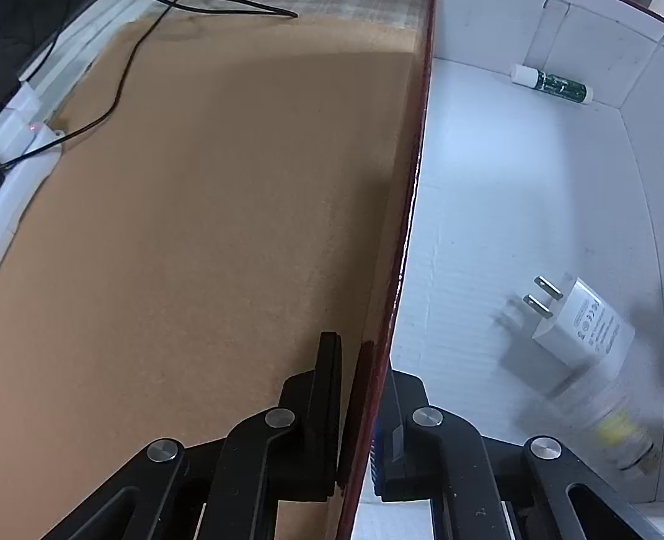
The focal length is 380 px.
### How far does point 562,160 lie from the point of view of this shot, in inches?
8.6 inches

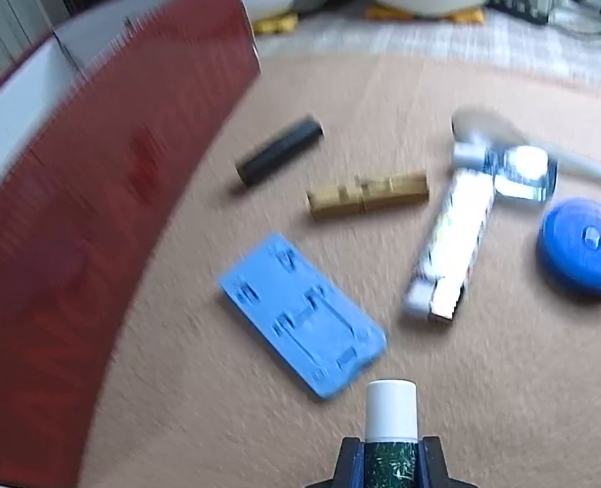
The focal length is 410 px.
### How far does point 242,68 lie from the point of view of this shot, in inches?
11.4 inches

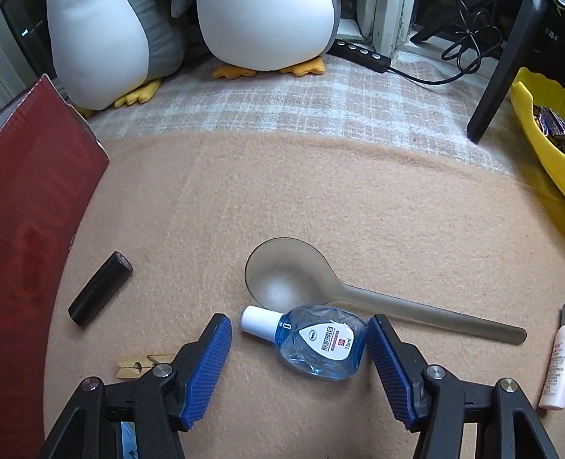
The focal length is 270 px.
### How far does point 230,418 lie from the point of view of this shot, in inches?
4.1 inches

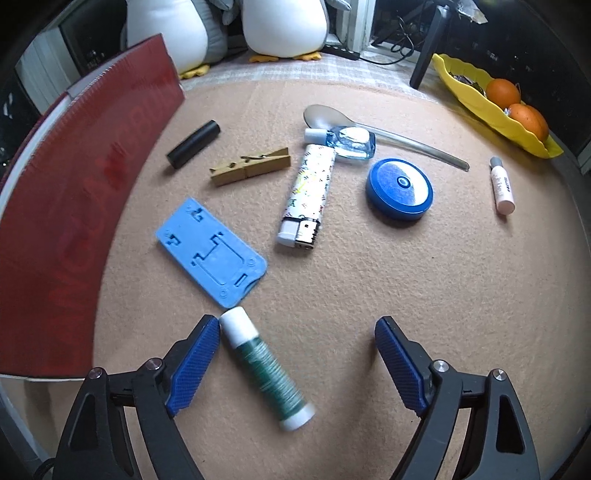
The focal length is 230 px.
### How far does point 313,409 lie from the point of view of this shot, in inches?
4.2 inches

